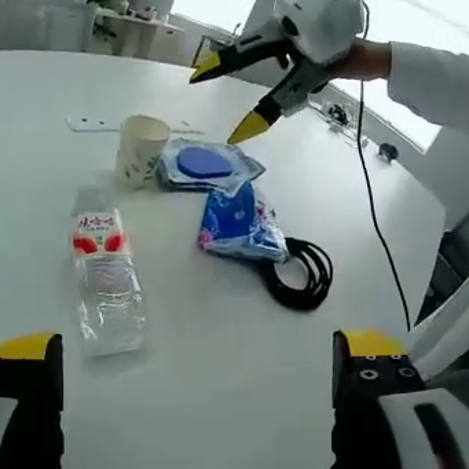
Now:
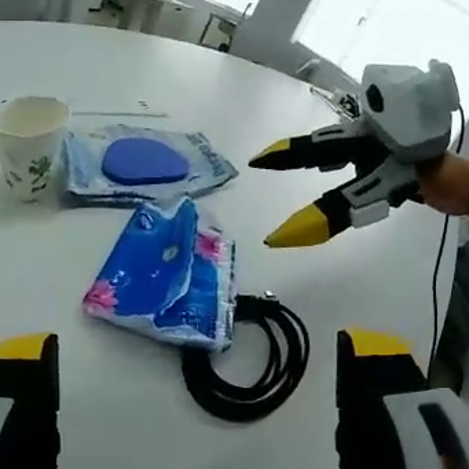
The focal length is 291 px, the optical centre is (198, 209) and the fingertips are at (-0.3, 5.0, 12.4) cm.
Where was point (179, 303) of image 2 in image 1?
[257, 234]
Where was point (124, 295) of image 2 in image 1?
[219, 235]
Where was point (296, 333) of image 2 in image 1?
[321, 259]
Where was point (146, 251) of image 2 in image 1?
[224, 214]
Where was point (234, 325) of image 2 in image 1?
[287, 249]
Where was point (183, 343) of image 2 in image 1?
[263, 255]
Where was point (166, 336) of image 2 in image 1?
[255, 250]
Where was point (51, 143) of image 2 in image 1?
[162, 147]
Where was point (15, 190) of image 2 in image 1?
[131, 179]
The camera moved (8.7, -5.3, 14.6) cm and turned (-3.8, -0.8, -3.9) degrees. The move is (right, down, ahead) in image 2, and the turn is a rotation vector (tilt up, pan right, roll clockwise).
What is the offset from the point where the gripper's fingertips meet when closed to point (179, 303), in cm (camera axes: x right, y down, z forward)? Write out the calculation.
In image 1: (257, 234)
Lens distortion: small
Without the rotation = (257, 234) rotated by (3.8, 0.8, 3.9) degrees = (260, 219)
Shift in y = 219 - 303 = -84 px
Pixels from centre = 219 - 209 = 10 px
Depth = (focal length * move down - pixels from centre * move ahead) / shift = (291 * (-5.3) - 10 * 14.6) / (-84) = (-1542.3 - 146) / (-84) = -1688.3 / (-84) = 20.1 cm
Right of the camera ~ -1.4 cm
Down from the camera ~ 6.7 cm
Offset = (right, down, depth) - fingertips = (-1.4, 6.7, 20.1) - (-0.3, 5.0, 12.4) = (-1.1, 1.7, 7.7) cm
Is that point where the fingertips would close? no
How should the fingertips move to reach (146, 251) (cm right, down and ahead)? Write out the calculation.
In image 1: (224, 214)
Lens distortion: small
Without the rotation = (224, 214) rotated by (3.8, 0.8, 3.9) degrees = (228, 197)
Shift in x = 228 - 146 = 82 px
Pixels from centre = 228 - 198 = 30 px
Depth = (focal length * move right - pixels from centre * move ahead) / shift = (291 * 8.7 - 30 * 14.6) / 82 = (2531.7 - 438) / 82 = 2093.7 / 82 = 25.5 cm
Right of the camera = (x - centre x) * depth / focal length = (146 - 198) * 25.5 / 291 = -4.6 cm
Down from the camera = (y - centre y) * depth / focal length = (251 - 209) * 25.5 / 291 = 3.7 cm
Offset = (right, down, depth) - fingertips = (-4.6, 3.7, 25.5) - (-0.3, 5.0, 12.4) = (-4.3, -1.3, 13.1) cm
Is that point where the fingertips would close? no
